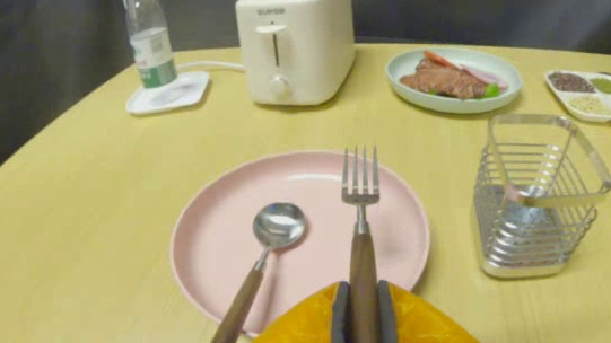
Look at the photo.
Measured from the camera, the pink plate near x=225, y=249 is 0.31 m away.
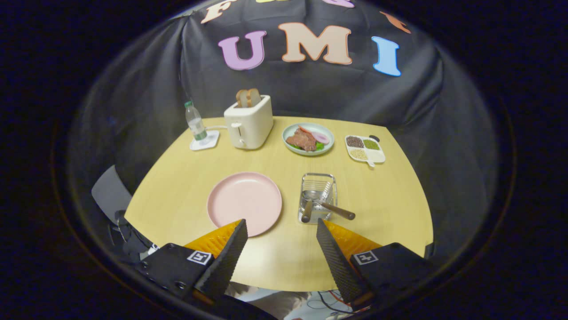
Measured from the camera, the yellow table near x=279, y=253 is 0.28 m away.
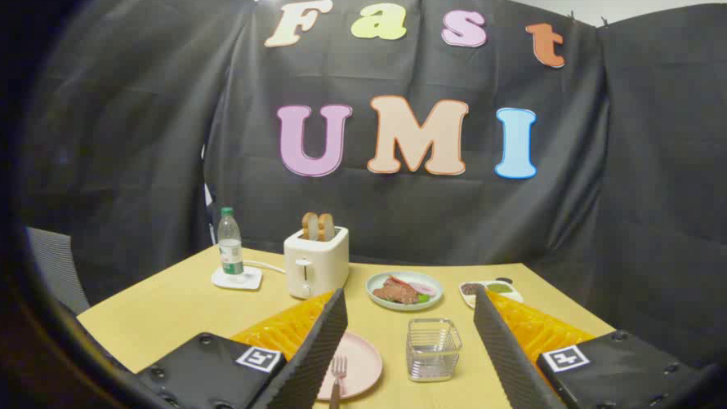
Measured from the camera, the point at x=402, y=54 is 0.88 m away.
